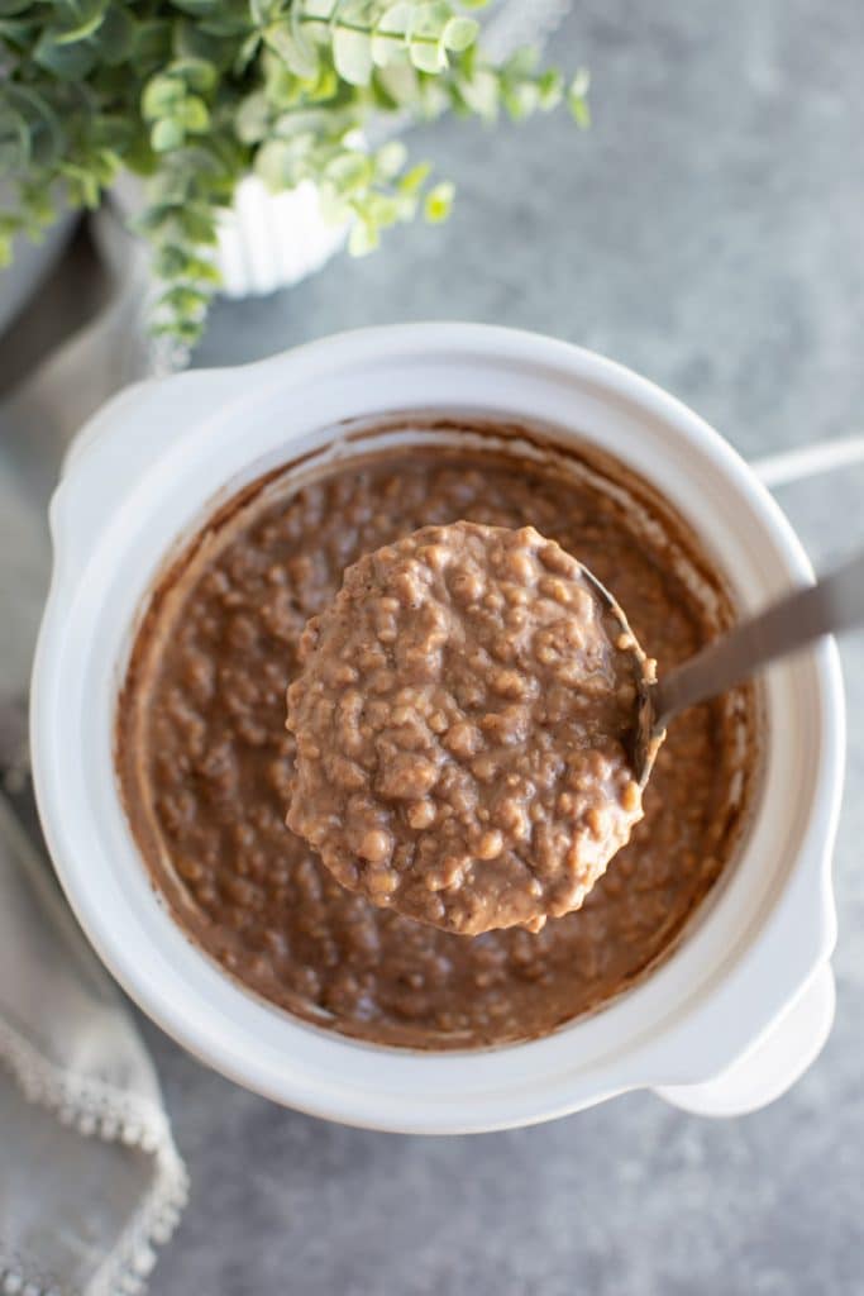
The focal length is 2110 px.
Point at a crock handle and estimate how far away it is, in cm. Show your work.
Position in the image: (124, 452)
Endpoints: (52, 538), (203, 370)
Size in pixels = √((203 − 52)² + (538 − 370)²) = 226 px
Real size ≈ 6.1 cm
Depth = focal length × real size / size in pixels = 2110 × 6.1 / 226 = 57.0 cm
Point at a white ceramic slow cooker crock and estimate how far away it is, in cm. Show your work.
Position in the image: (283, 415)
Endpoints: (109, 409), (789, 1082)
Size in pixels = √((789 − 109)² + (1082 − 409)²) = 957 px
Real size ≈ 26.1 cm
Depth = focal length × real size / size in pixels = 2110 × 26.1 / 957 = 57.5 cm
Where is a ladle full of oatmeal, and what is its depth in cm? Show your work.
Position in the image: (471, 729)
Endpoints: (463, 930), (475, 527)
Size in pixels = √((475 − 463)² + (930 − 527)²) = 403 px
Real size ≈ 10.1 cm
Depth = focal length × real size / size in pixels = 2110 × 10.1 / 403 = 52.9 cm
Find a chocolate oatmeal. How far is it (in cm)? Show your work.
Position in the image: (247, 751)
Endpoints: (122, 704), (744, 808)
Size in pixels = √((744 − 122)² + (808 − 704)²) = 631 px
Real size ≈ 18.4 cm
Depth = focal length × real size / size in pixels = 2110 × 18.4 / 631 = 61.5 cm
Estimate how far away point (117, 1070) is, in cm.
69.4
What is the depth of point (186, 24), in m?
0.61
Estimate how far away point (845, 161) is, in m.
0.76
